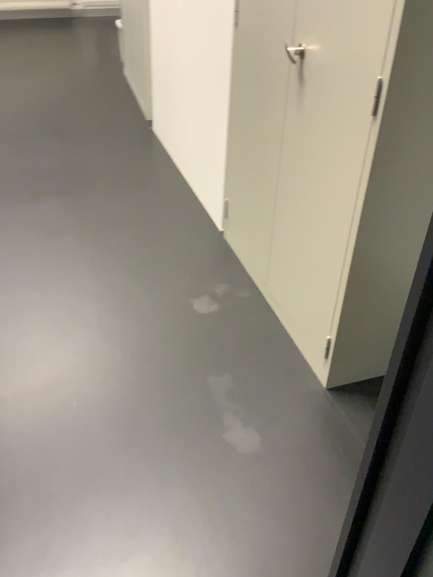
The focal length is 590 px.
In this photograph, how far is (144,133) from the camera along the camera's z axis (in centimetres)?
362

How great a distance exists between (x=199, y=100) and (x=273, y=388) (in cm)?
137

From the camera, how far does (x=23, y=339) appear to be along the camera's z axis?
207cm

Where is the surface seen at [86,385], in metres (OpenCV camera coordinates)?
(-0.42, 0.31, 1.91)

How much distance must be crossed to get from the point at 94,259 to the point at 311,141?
1174 millimetres

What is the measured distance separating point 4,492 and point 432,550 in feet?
3.73

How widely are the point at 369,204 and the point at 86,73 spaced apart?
367 cm

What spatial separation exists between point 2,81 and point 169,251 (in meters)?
2.67

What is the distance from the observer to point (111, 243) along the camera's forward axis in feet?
8.55

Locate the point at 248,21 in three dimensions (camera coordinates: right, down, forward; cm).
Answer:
(11, -89, 193)

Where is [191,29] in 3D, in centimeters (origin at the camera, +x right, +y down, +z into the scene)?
(-11, -115, 257)

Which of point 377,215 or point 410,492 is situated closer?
point 410,492

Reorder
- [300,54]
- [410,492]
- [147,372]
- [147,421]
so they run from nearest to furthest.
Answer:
[410,492] → [300,54] → [147,421] → [147,372]

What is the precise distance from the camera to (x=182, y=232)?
8.85 ft

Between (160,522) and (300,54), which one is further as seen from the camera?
(300,54)

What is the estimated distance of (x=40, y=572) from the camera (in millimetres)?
1418

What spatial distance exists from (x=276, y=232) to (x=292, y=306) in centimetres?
26

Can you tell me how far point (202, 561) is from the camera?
4.75ft

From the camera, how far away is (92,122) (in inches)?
147

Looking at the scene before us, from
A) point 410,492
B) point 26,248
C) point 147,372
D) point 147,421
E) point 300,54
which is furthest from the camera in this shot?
point 26,248

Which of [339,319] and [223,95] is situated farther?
[223,95]

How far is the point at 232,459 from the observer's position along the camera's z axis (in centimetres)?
170

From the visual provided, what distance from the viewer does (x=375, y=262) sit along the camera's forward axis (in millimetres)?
1685
